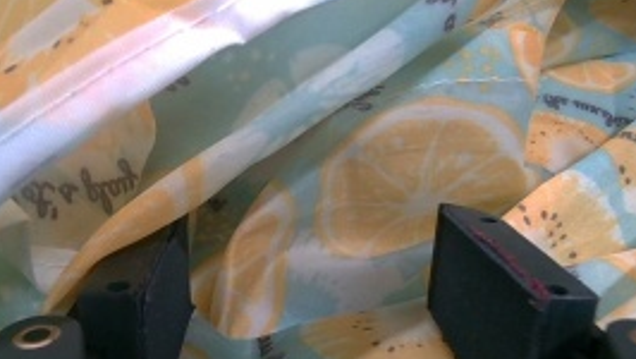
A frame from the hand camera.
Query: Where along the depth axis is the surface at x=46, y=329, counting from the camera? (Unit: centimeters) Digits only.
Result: 6.0
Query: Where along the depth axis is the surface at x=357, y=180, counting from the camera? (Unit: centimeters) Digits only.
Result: 12.0
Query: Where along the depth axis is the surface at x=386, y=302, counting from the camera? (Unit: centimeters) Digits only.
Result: 11.3
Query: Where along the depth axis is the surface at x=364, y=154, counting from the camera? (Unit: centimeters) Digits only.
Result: 11.9
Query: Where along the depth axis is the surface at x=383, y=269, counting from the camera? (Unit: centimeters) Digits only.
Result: 11.7
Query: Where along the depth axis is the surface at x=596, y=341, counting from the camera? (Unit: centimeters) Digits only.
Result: 7.1
